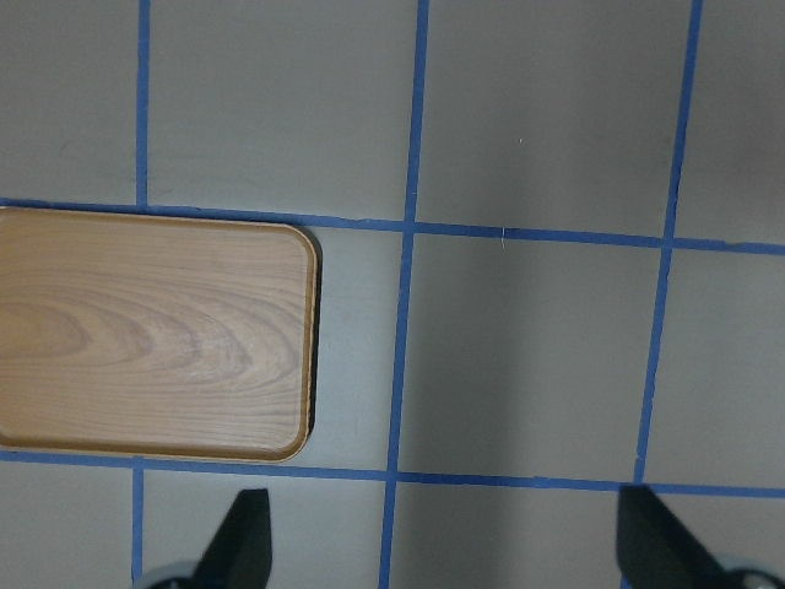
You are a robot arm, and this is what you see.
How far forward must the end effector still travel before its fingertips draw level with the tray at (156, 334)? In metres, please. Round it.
Around 0.36 m

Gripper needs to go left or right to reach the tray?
Left

